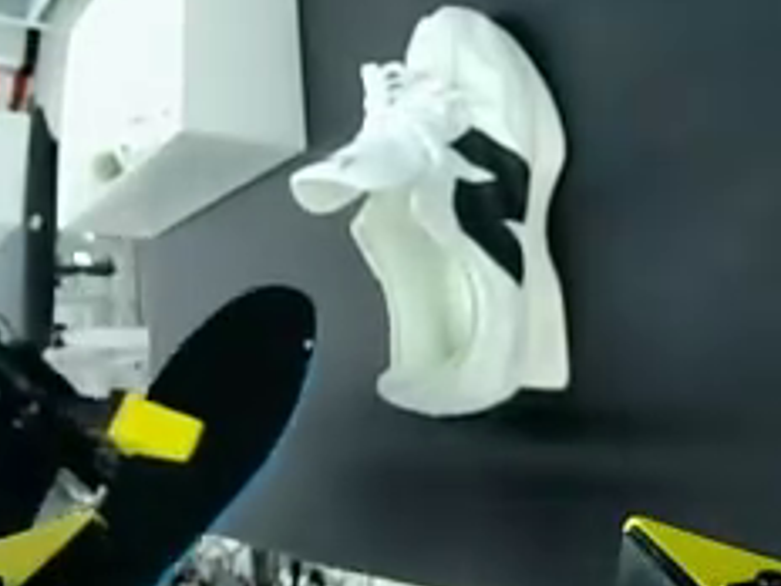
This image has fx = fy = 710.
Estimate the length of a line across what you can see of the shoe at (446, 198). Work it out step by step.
True size ≈ 23.7 cm
Endpoints: (389, 66), (526, 384)
Size in pixels = √((526 − 389)² + (384 − 66)²) = 346 px
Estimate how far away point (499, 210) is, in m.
0.444
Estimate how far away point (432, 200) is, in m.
0.423
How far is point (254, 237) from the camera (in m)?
0.766
